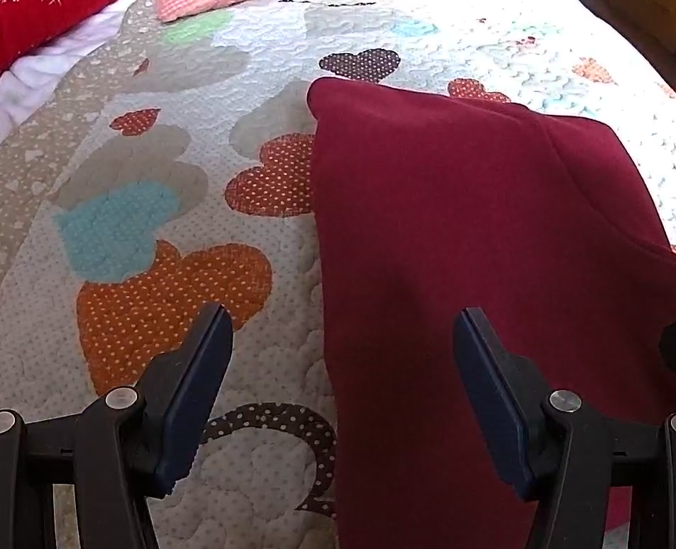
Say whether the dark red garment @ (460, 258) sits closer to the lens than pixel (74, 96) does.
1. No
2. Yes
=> 2
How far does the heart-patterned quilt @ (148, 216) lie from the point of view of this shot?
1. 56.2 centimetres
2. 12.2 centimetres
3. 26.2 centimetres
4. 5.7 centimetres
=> 3
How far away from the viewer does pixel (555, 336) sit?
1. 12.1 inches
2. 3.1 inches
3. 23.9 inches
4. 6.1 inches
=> 4
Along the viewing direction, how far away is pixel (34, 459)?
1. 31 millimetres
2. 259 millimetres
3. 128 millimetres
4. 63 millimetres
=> 4
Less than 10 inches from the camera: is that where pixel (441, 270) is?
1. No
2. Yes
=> 2
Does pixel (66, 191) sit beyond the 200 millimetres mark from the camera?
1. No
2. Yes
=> 2
